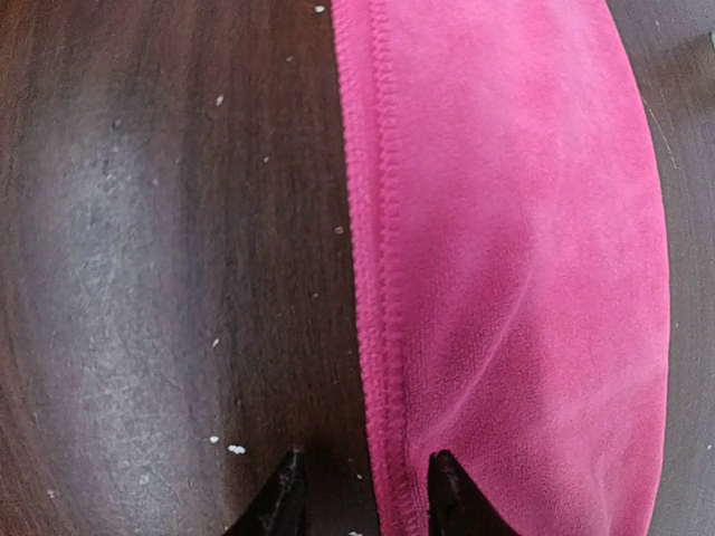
Question: left/right distance from the fingertips to the pink towel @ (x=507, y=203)
Measure in inches.
Answer: right by 1.8

Question: Does pointing the jaws straight at the pink towel require an upward or a downward shift in the gripper camera image?
Answer: up

Question: How far in front of the end effector tip, along its axis, is the pink towel, in inches?
Answer: 2.2

